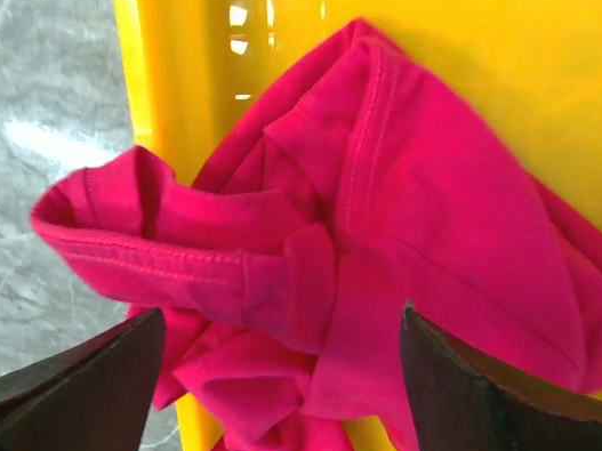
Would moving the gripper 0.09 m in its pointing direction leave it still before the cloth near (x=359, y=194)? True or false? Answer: false
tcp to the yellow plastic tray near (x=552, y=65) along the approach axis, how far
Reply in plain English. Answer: Around 0.119 m forward.
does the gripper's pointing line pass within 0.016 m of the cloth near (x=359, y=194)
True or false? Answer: false
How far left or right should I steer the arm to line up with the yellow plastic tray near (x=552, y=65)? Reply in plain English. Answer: Around 0.122 m to the right.
